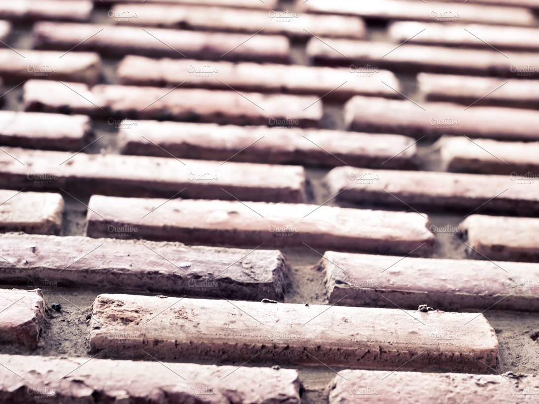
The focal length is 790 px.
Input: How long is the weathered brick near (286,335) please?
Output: 213 mm
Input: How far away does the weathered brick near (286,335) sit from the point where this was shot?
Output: 413 mm
